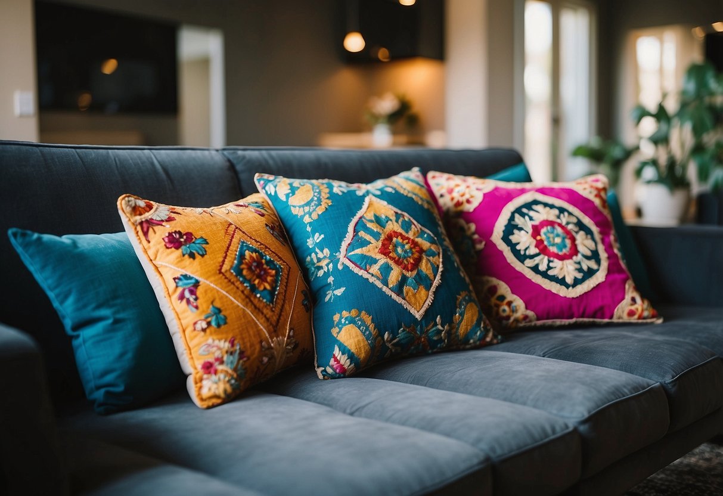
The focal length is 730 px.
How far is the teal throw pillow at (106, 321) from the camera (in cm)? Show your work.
Endpoints: (65, 235), (147, 404)
Real span ≈ 30.7 cm
Span in the image = sqrt((147 - 65)^2 + (404 - 235)^2) = 188 px
Distance = focal length * real span / span in the image = 730 * 30.7 / 188 = 119.2 cm
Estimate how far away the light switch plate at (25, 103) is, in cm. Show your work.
Endpoints: (23, 90), (23, 117)
Real span ≈ 13.1 cm
Span in the image = 117 - 90 = 27 px
Distance = focal length * real span / span in the image = 730 * 13.1 / 27 = 354.2 cm
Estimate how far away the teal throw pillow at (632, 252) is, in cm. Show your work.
Endpoints: (607, 192), (650, 301)
Real span ≈ 34.1 cm
Span in the image = sqrt((650 - 607)^2 + (301 - 192)^2) = 117 px
Distance = focal length * real span / span in the image = 730 * 34.1 / 117 = 212.8 cm
